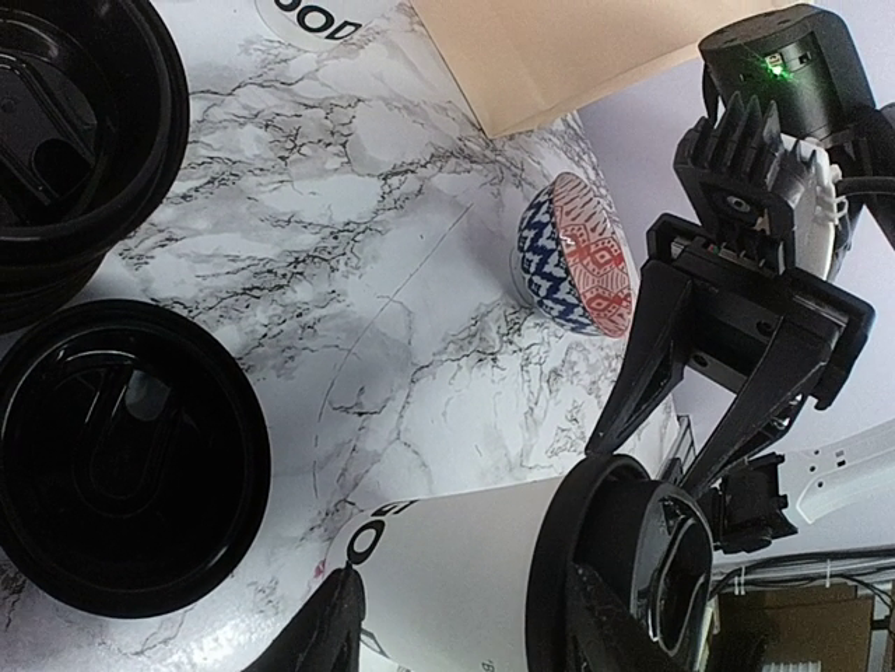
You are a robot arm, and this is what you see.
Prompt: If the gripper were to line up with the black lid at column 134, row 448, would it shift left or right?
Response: left

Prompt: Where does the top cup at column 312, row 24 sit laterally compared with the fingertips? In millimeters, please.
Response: left 75 millimeters

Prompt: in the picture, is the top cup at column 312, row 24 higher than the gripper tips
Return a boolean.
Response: true

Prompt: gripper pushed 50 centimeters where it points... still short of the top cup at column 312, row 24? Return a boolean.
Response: false

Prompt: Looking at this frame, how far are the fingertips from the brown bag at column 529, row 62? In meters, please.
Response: 0.336 meters

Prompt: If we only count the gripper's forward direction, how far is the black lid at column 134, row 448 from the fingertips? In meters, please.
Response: 0.033 meters

